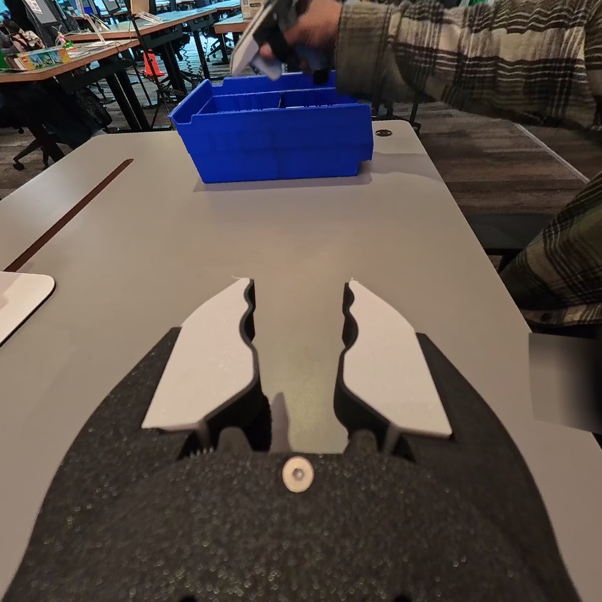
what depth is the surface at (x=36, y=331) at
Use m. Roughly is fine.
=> The distance between the camera and the surface at (x=36, y=331) comes out to 0.26 meters.
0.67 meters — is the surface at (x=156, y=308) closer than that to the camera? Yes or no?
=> Yes.
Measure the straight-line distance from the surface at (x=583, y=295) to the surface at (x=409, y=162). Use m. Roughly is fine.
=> A straight line from the surface at (x=583, y=295) to the surface at (x=409, y=162) would be 0.31 meters long.
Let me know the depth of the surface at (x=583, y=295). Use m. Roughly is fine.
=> The distance between the lens and the surface at (x=583, y=295) is 0.27 meters.
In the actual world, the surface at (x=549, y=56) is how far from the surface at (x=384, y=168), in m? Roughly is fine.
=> distance from the surface at (x=549, y=56) to the surface at (x=384, y=168) is roughly 0.21 meters
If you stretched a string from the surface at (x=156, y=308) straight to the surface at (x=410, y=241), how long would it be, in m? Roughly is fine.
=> The segment joining the surface at (x=156, y=308) and the surface at (x=410, y=241) has a length of 0.30 meters.
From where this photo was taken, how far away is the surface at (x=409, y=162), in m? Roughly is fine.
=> Seen from the camera, the surface at (x=409, y=162) lies at a depth of 0.44 meters.
